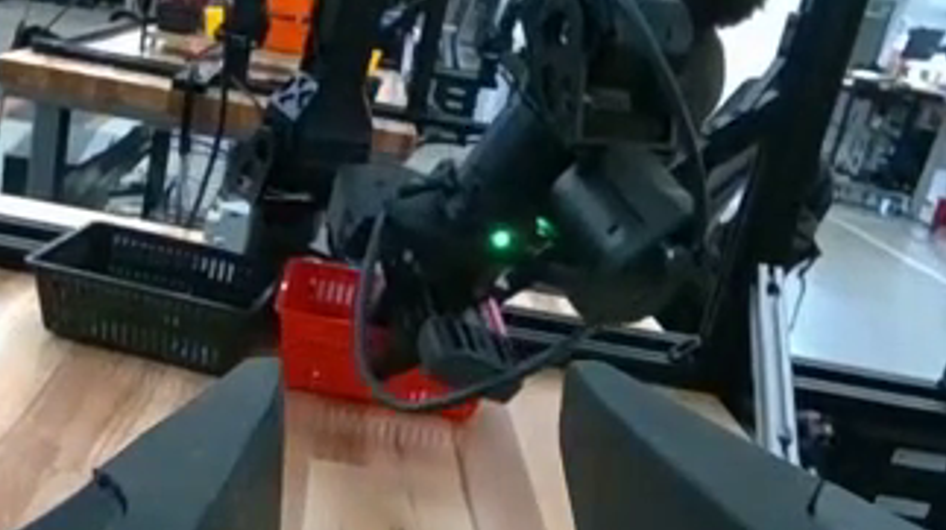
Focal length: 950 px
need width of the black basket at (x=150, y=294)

approximately 15.2 cm

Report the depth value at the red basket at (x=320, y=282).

approximately 65.7 cm

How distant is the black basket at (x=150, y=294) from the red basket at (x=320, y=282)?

approximately 11.7 cm

